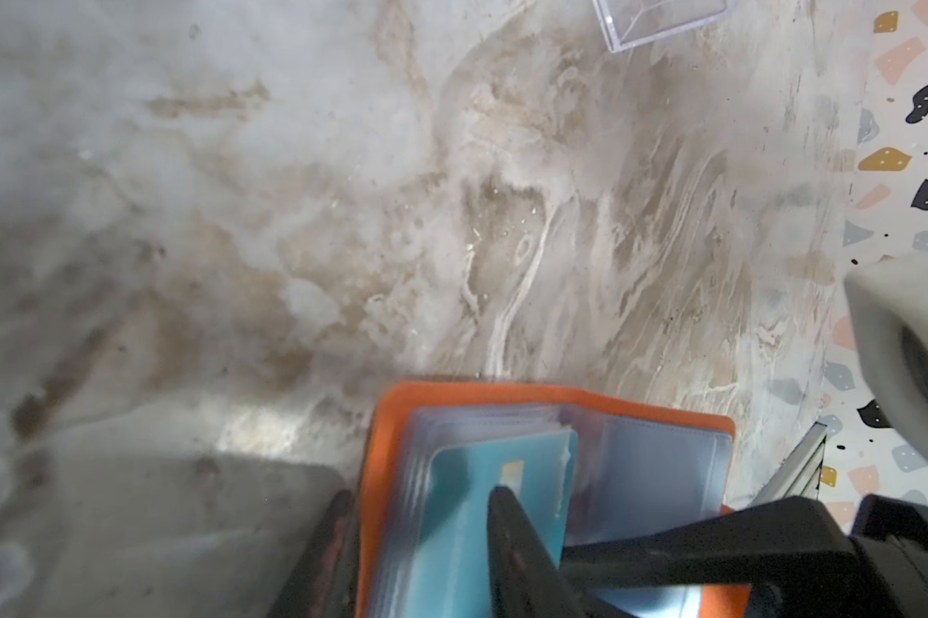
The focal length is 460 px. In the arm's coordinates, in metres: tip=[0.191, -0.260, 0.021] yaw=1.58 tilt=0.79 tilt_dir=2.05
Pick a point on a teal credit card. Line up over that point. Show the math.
Teal credit card: at (529, 463)
Going straight down, the gripper lands at: (411, 518)
Gap right in the image ~ 0.035 m
Gap up in the image ~ 0.000 m
Image right, in the arm's axes = (cos(yaw), sin(yaw)) = (cos(1.58), sin(1.58)) = (-0.009, 1.000)
Image up, in the arm's axes = (-sin(yaw), cos(yaw)) = (-1.000, -0.009)
Move = gap right * image right + gap up * image up = 0.035 * (-0.009, 1.000) + 0.000 * (-1.000, -0.009) = (0.000, 0.035) m
New position = tip + move = (0.191, -0.260) + (0.000, 0.035) = (0.191, -0.225) m
Length of the move = sqrt(0.000**2 + 0.035**2) = 0.035 m
Already lined up (within 0.02 m)? 0.035 >= 0.02, so no
